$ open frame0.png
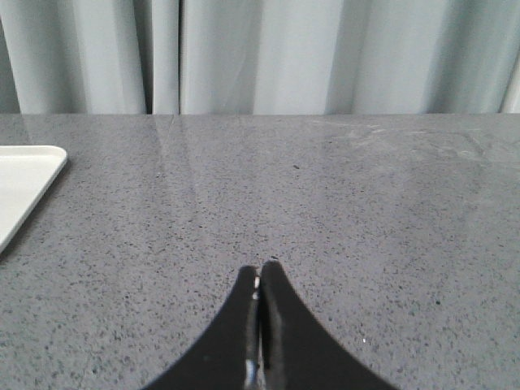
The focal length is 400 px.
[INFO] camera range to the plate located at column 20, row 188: 41.4 cm
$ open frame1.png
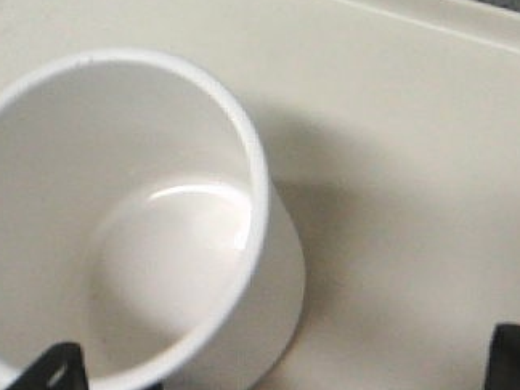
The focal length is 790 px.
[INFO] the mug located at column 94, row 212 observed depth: 28.9 cm
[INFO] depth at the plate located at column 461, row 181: 27.7 cm
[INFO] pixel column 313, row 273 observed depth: 27.6 cm
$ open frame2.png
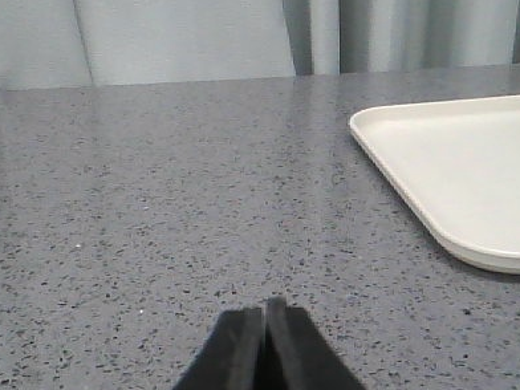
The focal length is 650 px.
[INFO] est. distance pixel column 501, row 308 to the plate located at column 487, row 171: 14.2 cm
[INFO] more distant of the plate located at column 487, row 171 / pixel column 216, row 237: the plate located at column 487, row 171
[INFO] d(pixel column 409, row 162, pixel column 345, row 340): 18.3 cm
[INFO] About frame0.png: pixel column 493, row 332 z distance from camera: 26.9 cm
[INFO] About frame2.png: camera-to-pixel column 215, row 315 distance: 26.2 cm
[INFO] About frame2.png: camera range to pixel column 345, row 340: 24.4 cm
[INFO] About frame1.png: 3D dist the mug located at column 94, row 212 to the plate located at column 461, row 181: 13.2 cm
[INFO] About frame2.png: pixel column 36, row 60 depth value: 58.1 cm
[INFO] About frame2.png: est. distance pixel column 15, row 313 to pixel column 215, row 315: 8.3 cm
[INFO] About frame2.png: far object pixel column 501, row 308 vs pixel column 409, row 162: pixel column 409, row 162
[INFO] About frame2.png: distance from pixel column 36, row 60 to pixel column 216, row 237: 34.4 cm
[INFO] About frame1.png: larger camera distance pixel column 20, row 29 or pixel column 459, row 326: pixel column 20, row 29
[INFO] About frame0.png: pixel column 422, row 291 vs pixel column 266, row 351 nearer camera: pixel column 266, row 351
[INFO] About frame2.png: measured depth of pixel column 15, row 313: 26.8 cm
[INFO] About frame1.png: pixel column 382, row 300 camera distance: 26.8 cm
